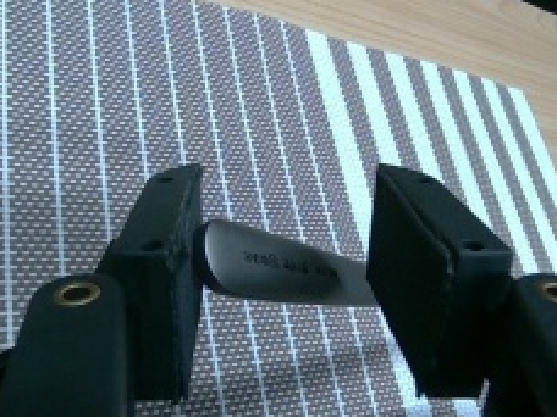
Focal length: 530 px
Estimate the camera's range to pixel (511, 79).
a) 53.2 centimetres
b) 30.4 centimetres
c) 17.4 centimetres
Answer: b
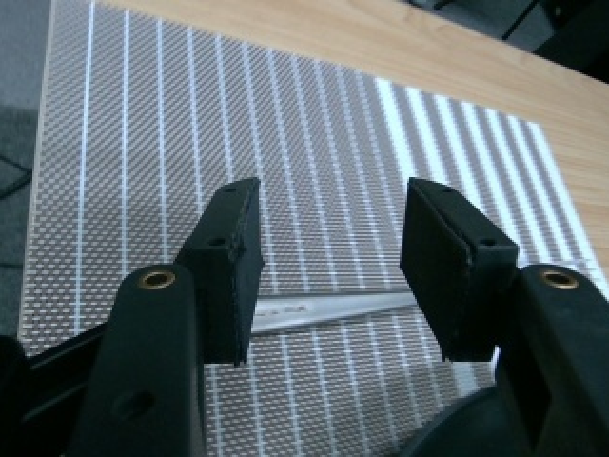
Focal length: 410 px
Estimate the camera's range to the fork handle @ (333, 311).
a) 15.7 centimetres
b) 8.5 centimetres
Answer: a
